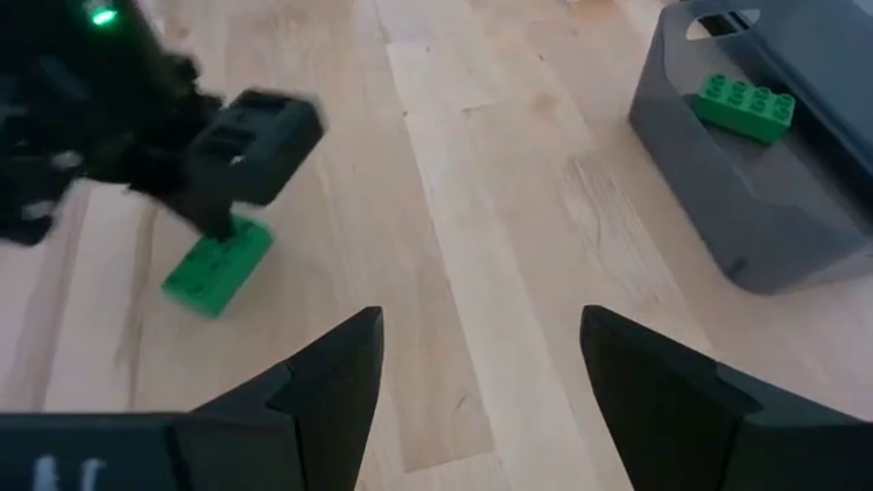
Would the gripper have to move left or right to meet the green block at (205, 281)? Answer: left
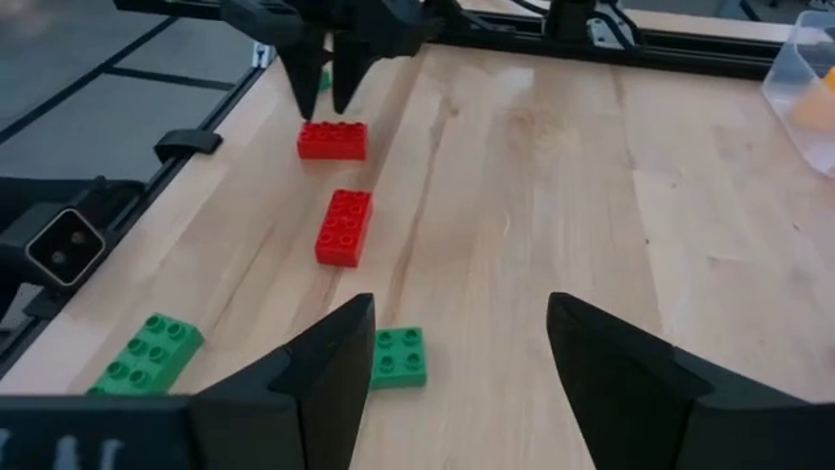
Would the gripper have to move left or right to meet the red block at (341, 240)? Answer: left
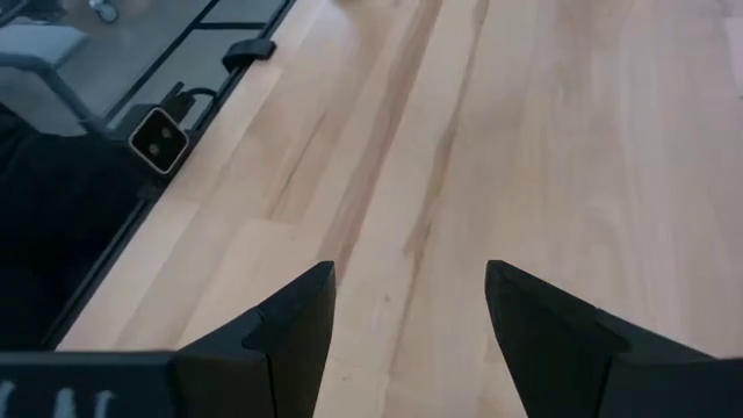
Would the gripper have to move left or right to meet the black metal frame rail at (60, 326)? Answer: left
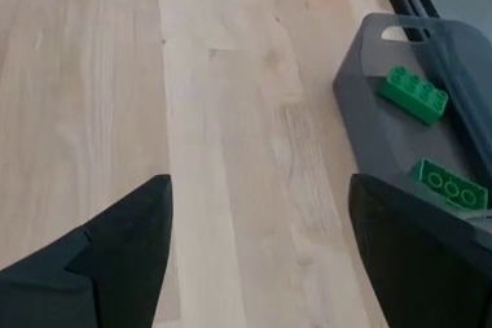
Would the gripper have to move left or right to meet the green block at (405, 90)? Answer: right
